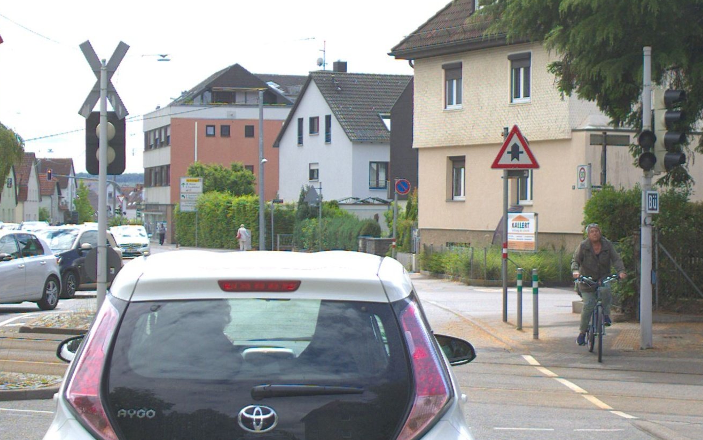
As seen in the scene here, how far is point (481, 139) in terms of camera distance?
181 feet

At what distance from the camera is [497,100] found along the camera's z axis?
54365mm

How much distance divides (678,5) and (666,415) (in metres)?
8.82

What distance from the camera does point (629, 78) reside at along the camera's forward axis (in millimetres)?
25665

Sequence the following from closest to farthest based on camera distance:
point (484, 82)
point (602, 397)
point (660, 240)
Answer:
point (602, 397) < point (660, 240) < point (484, 82)

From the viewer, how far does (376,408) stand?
20.2 feet

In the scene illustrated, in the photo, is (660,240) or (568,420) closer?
(568,420)

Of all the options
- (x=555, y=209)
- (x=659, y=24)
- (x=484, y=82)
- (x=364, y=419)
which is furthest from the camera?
(x=484, y=82)

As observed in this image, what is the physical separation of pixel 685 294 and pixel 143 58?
9599 mm

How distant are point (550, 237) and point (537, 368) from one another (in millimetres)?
26935

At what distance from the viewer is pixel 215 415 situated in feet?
20.0

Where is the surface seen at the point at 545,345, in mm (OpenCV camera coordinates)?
(2704, 1728, 25490)

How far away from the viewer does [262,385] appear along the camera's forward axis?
23.5 feet

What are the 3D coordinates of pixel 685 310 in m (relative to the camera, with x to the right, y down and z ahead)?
(5.12, 1.39, 28.11)

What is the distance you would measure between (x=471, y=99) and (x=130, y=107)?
90.1 feet

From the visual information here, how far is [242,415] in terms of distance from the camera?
6.11 metres

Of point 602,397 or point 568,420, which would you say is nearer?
point 568,420

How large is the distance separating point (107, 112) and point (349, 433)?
78.1 ft

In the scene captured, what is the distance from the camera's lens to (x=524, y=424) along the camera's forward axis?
52.8 ft

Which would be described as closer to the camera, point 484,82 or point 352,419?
point 352,419

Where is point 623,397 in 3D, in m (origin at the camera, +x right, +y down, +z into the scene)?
(2.85, 1.85, 19.18)

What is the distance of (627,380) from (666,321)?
11.0ft

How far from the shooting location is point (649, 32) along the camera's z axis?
28311 mm
